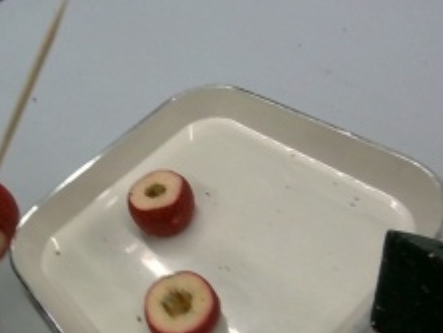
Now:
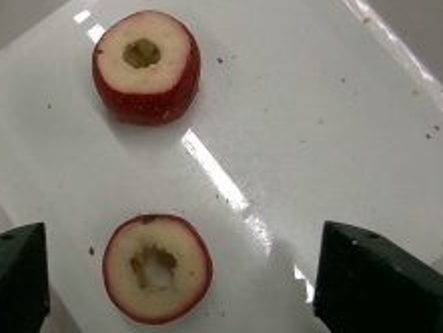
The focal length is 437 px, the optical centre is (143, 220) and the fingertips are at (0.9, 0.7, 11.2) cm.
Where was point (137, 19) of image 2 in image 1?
[150, 175]
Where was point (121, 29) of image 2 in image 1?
[141, 181]
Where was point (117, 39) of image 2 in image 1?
[140, 186]
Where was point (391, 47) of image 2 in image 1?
[313, 164]
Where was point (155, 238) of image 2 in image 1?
[176, 284]
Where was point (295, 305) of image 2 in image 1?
[293, 327]
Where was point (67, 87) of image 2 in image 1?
[115, 228]
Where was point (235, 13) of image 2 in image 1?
[212, 169]
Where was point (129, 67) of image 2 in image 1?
[148, 197]
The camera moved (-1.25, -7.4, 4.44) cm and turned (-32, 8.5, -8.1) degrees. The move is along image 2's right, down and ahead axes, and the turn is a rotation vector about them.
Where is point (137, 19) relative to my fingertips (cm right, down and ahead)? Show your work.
Same point in image 1: (150, 175)
Lens distortion: small
Without the rotation = (150, 175) rotated by (32, -8.5, 8.1) degrees = (105, -125)
Shift in y = -125 − 19 = -144 px
Pixels from centre = -125 − 220 = -345 px
Depth = (focal length × move down − pixels from centre × move ahead) ÷ shift = (437 × (-7.4) − (-345) × 4.44) ÷ (-144) = (-3233.8 − (-1531.8)) ÷ (-144) = -1702 ÷ (-144) = 11.8 cm
Right of the camera = (x − centre x) × depth ÷ focal length = (137 − 143) × 11.8 ÷ 437 = -0.2 cm
Down from the camera = (y − centre y) × depth ÷ focal length = (19 − 220) × 11.8 ÷ 437 = -5.4 cm
Offset = (right, down, depth) − fingertips = (-0.2, -5.4, 11.8) − (0.9, 0.7, 11.2) = (-1.1, -6.1, 0.6) cm
Would closing now pinch that exact spot? no
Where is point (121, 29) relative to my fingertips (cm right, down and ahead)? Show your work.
Same point in image 1: (141, 181)
Lens distortion: small
Without the rotation = (141, 181) rotated by (32, -8.5, 8.1) degrees = (93, -118)
Shift in y = -118 − 29 = -147 px
Pixels from centre = -118 − 220 = -338 px
Depth = (focal length × move down − pixels from centre × move ahead) ÷ shift = (437 × (-7.4) − (-338) × 4.44) ÷ (-147) = (-3233.8 − (-1500.72)) ÷ (-147) = -1733.08 ÷ (-147) = 11.8 cm
Right of the camera = (x − centre x) × depth ÷ focal length = (121 − 143) × 11.8 ÷ 437 = -0.6 cm
Down from the camera = (y − centre y) × depth ÷ focal length = (29 − 220) × 11.8 ÷ 437 = -5.2 cm
Offset = (right, down, depth) − fingertips = (-0.6, -5.2, 11.8) − (0.9, 0.7, 11.2) = (-1.5, -5.9, 0.6) cm
Would closing now pinch that exact spot? no
